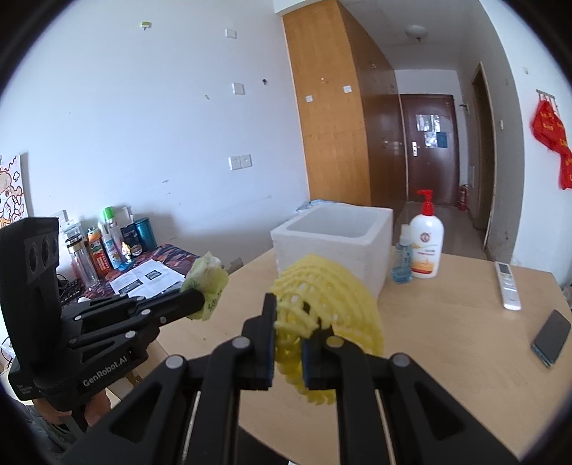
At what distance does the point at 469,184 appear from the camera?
2.541 metres

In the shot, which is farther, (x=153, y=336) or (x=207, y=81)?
(x=207, y=81)

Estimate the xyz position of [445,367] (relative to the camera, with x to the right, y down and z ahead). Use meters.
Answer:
(0.235, 0.182, 0.219)

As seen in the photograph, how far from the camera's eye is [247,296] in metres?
0.484

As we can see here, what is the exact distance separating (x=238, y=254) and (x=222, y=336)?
1.099 m

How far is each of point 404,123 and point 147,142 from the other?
3945 millimetres

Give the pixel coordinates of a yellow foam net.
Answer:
[333,300]

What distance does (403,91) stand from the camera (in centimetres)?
280.4

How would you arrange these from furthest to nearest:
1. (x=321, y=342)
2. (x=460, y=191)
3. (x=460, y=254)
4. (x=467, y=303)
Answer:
(x=460, y=191) → (x=460, y=254) → (x=467, y=303) → (x=321, y=342)

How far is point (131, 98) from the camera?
2.278ft

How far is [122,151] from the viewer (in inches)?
29.56

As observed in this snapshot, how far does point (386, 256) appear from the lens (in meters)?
0.395

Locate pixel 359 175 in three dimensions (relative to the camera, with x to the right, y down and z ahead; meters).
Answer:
(0.590, -0.553, 1.661)

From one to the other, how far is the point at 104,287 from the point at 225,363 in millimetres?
832

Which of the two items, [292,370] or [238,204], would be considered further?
[238,204]

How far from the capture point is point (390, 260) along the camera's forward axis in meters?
0.519

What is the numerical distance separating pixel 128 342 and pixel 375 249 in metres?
0.306

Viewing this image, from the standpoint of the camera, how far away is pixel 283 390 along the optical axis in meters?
0.256
